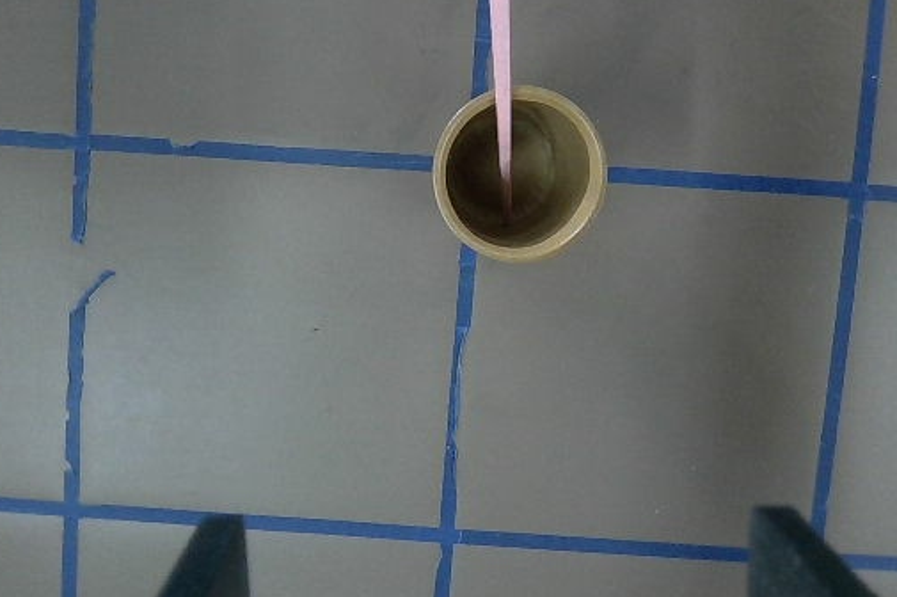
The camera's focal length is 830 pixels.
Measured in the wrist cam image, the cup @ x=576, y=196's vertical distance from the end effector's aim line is 4.7 centimeters up.
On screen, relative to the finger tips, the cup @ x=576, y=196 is higher.
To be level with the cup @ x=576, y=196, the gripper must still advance 25.8 centimeters.
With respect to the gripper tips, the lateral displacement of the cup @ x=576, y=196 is 5.9 centimeters to the right.
